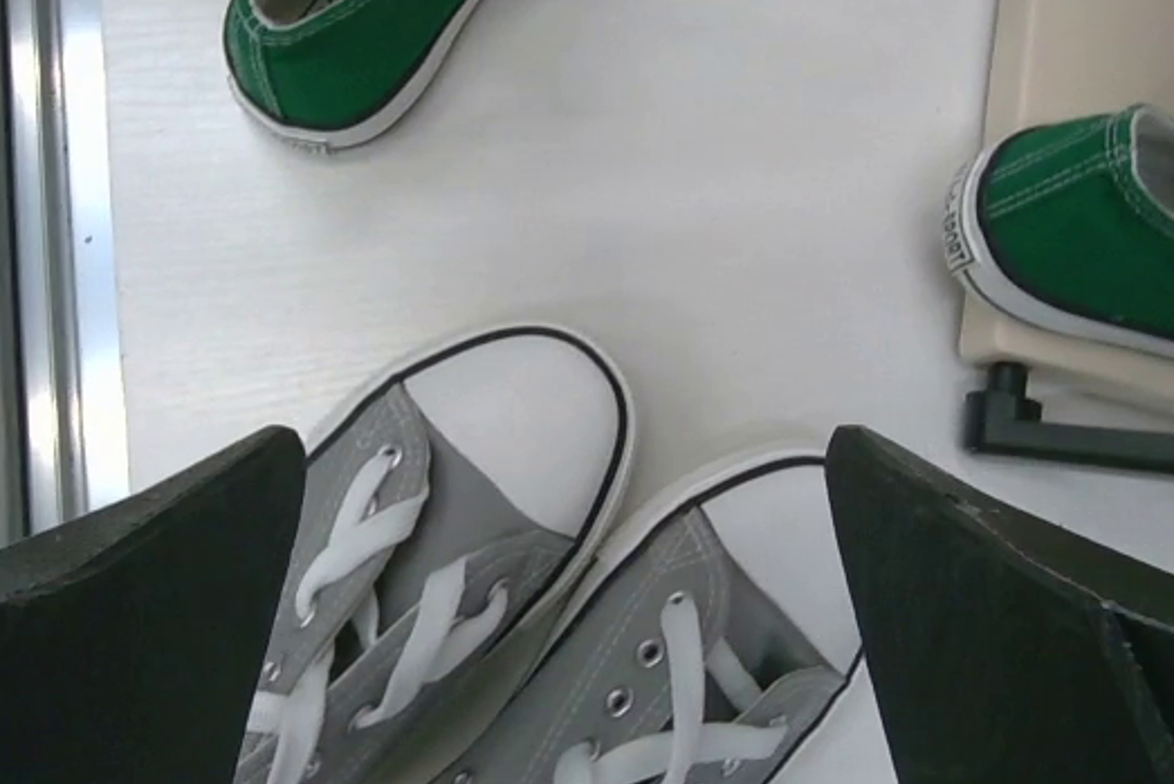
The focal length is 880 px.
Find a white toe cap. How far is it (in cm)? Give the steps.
Location: (528, 403)
Edge pixels: (472, 348), (608, 479)
Apparent span = √((608 − 472)² + (479 − 348)²) = 189 px
Physical span ≈ 5.7 cm
Depth = focal length × physical span / apparent span = 880 × 5.7 / 189 = 26.5 cm
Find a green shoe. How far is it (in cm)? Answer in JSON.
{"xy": [1132, 230], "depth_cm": 25.5}
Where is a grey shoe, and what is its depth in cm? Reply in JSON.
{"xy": [468, 477], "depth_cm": 25.4}
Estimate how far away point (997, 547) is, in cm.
9.5
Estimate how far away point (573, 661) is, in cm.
25.2
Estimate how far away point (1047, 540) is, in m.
0.099
